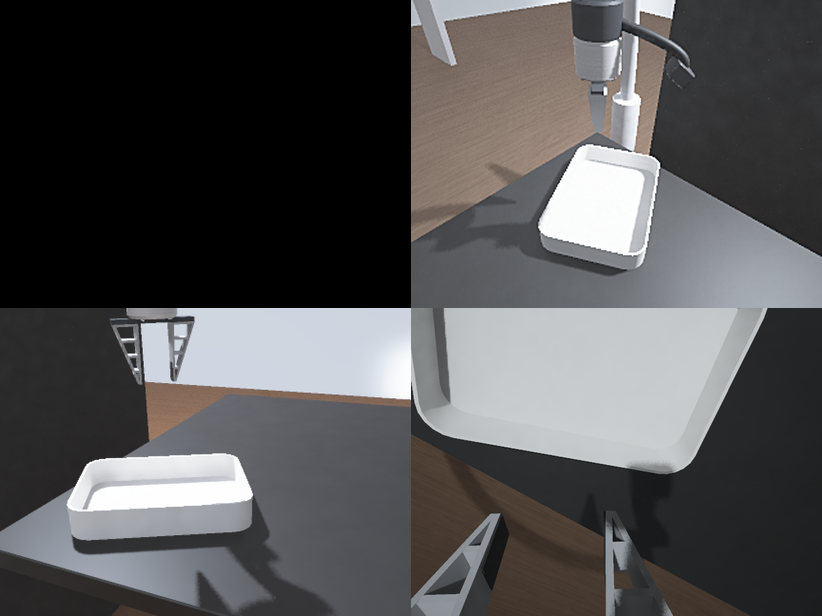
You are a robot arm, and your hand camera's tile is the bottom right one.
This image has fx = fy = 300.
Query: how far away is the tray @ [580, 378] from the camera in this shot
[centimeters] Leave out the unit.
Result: 29.1
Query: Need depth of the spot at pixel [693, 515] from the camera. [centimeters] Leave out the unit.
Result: 41.8
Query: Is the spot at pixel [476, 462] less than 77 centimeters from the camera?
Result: yes
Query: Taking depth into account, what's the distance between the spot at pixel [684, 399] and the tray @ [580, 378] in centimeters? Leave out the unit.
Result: 10.7
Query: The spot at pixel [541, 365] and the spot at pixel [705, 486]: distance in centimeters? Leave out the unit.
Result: 24.3
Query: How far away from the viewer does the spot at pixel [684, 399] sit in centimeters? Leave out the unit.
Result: 30.9
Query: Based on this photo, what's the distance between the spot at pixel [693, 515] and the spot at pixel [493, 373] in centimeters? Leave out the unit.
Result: 30.3
